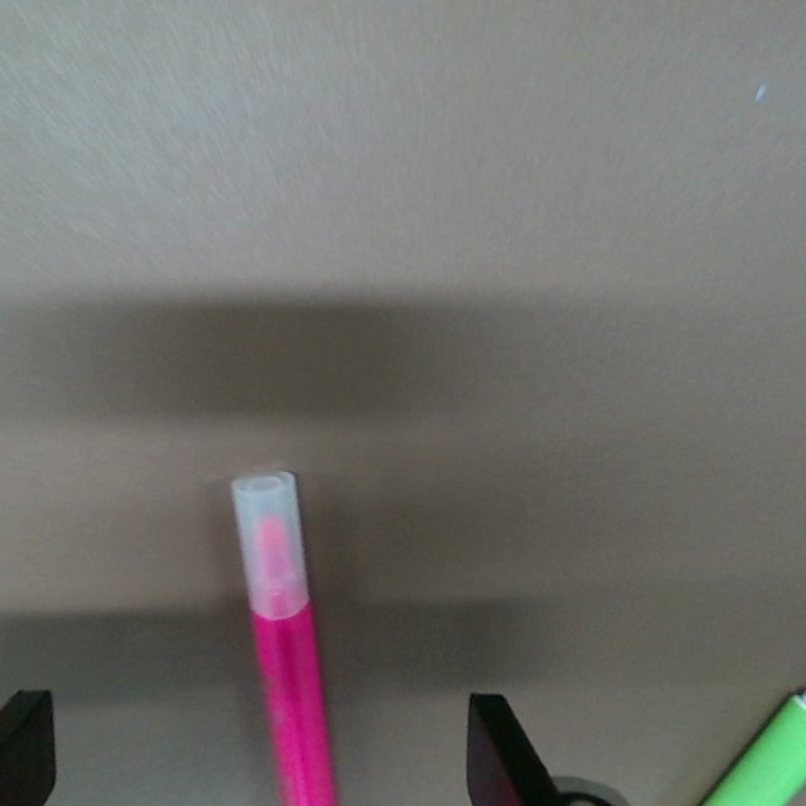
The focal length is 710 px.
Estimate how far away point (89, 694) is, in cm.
19.9
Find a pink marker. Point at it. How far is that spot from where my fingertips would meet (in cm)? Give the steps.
Where the fingertips would meet: pixel (262, 709), depth: about 16.4 cm
Pink marker: pixel (262, 498), depth: about 18.2 cm
Ahead = object depth - fingertip depth = 18.2 - 16.4 = 1.8 cm
Right of the fingertips: about -0.1 cm
Down from the fingertips: about -4.8 cm
Total distance = sqrt(ahead^2 + right^2 + down^2) = sqrt(1.8^2 + (-0.1)^2 + (-4.8)^2) = 5.1 cm
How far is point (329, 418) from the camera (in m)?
0.181
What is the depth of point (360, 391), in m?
0.179
